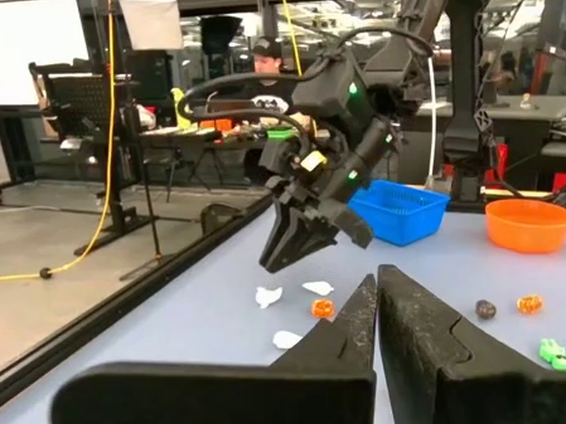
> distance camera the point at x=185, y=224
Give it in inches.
119.8 in
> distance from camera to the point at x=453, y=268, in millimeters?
499 mm
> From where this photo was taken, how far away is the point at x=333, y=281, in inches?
19.4 in
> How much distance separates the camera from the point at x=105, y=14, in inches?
113.1 in
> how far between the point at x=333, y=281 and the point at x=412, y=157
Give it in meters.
0.810 m
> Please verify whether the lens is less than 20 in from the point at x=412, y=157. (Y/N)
N
